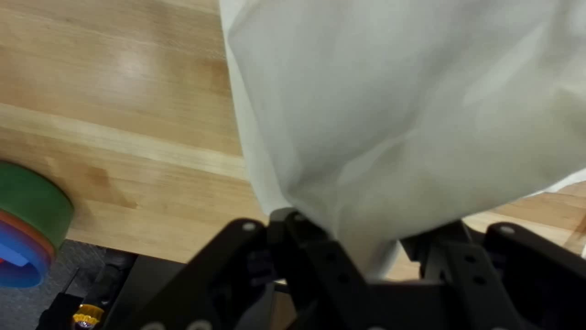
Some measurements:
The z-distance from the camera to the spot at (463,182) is 11.9 cm.
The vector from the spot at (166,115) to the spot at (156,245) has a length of 19.7 cm.
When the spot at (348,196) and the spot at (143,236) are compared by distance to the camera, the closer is the spot at (348,196).
